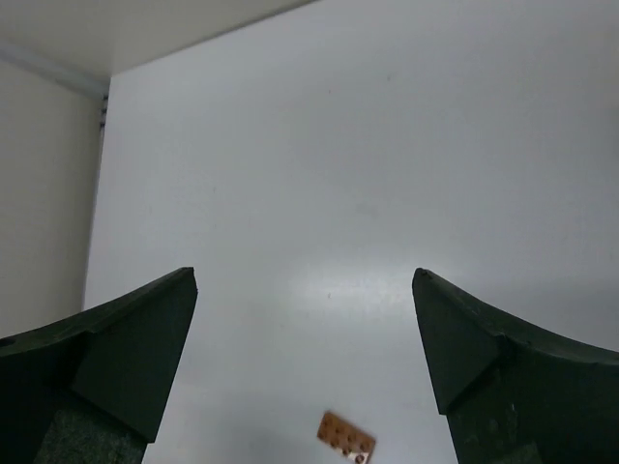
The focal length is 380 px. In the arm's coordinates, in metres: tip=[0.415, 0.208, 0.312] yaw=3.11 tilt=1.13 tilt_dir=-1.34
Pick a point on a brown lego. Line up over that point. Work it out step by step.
Brown lego: pixel (351, 442)
Going straight down, the gripper lands at: (448, 294)
Error right in the picture ~ -0.112 m
Error up in the picture ~ -0.162 m
Picture right, in the arm's axes = (cos(yaw), sin(yaw)) = (cos(3.11), sin(3.11)) = (-1.000, 0.032)
Picture up, in the arm's axes = (-sin(yaw), cos(yaw)) = (-0.032, -1.000)
Move = error right * picture right + error up * picture up = -0.112 * (-1.000, 0.032) + (-0.162) * (-0.032, -1.000) = (0.117, 0.158) m
New position = tip + move = (0.415, 0.208) + (0.117, 0.158) = (0.532, 0.366) m
Length of the move = sqrt(0.117**2 + 0.158**2) = 0.197 m
Already lined up (within 0.02 m)? 0.197 >= 0.02, so no
